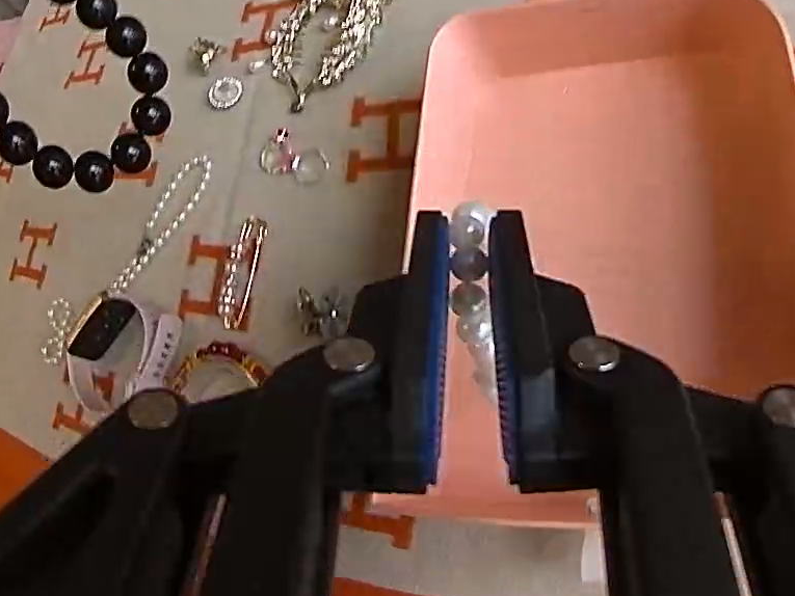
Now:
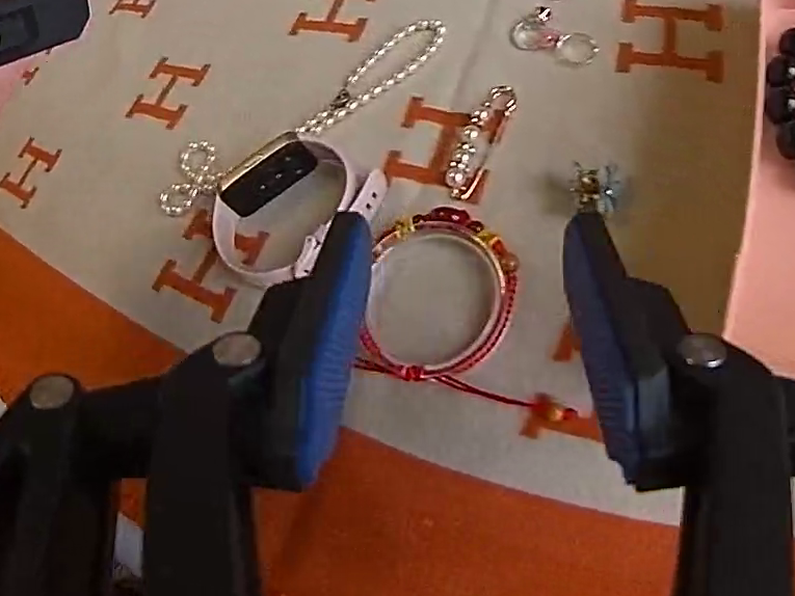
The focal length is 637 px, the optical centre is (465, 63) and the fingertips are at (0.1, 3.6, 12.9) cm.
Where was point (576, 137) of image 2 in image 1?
[313, 257]
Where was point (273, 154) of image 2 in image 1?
[93, 313]
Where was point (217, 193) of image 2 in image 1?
[67, 349]
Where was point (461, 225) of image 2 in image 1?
[230, 356]
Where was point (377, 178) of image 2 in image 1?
[169, 320]
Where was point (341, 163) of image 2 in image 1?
[140, 313]
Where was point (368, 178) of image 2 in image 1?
[159, 323]
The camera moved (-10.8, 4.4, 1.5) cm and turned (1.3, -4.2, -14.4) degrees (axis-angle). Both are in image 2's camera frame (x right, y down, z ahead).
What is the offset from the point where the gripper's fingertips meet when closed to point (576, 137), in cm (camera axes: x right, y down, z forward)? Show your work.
Match in image 1: (313, 257)
Lens distortion: small
With the camera's turn undone = (313, 257) rotated by (-1.3, 4.2, 14.4) degrees = (316, 231)
Shift in x = 316 - 576 = -260 px
Pixels from centre = 316 - 465 = -149 px
Depth = (focal length * move right - pixels from centre * move ahead) / shift = (637 * (-10.8) - (-149) * 1.5) / (-260) = (-6879.6 - (-223.5)) / (-260) = -6656.1 / (-260) = 25.6 cm
Right of the camera = (x - centre x) * depth / focal length = (576 - 465) * 25.6 / 637 = 4.5 cm
Down from the camera = (y - centre y) * depth / focal length = (137 - 63) * 25.6 / 637 = 3.0 cm
From the fingertips = (right, down, depth) - fingertips = (4.5, 3.0, 25.6) - (0.1, 3.6, 12.9) = (4.4, -0.6, 12.7) cm
If I closed now, would that point be between the fingertips? no
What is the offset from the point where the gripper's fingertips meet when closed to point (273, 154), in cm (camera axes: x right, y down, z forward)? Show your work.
Match in image 1: (93, 313)
Lens distortion: too large to triangulate
Depth ≈ 25.1 cm
Right of the camera ≈ -7.8 cm
Down from the camera ≈ 3.7 cm
From the fingertips = (right, down, depth) - fingertips = (-7.8, 3.7, 25.1) - (0.1, 3.6, 12.9) = (-7.9, 0.1, 12.2) cm
If I closed now, would that point be between the fingertips? no
